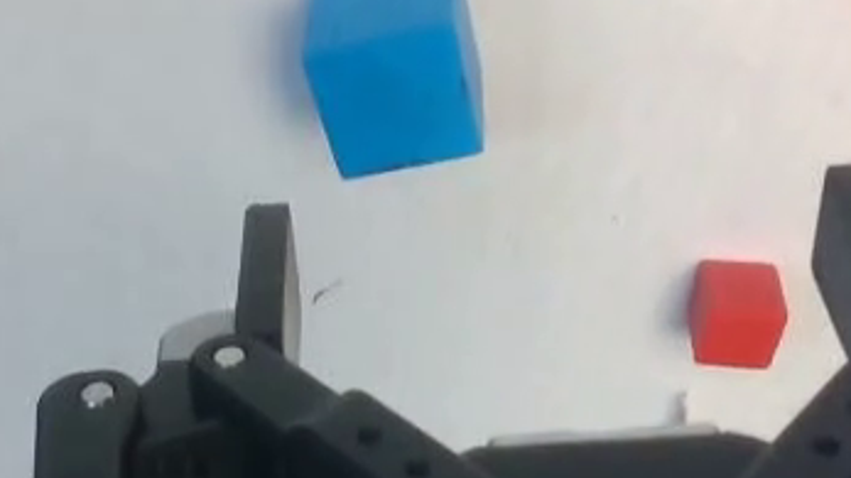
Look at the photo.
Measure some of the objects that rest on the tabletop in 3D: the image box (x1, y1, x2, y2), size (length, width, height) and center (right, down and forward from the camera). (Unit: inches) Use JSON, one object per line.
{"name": "small red cube", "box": [689, 260, 787, 370], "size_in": [1.2, 1.0, 1.3], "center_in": [4.6, 1.1, 22.5]}

